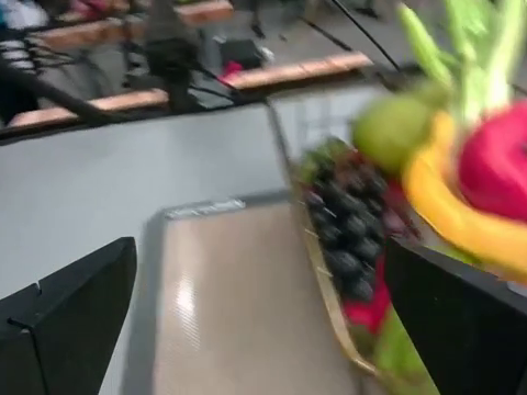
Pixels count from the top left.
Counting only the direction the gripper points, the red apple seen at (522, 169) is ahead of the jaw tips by 10.8 centimeters.
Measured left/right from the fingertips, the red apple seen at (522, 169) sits 16.2 centimeters right.
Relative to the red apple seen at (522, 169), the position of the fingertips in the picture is lower.
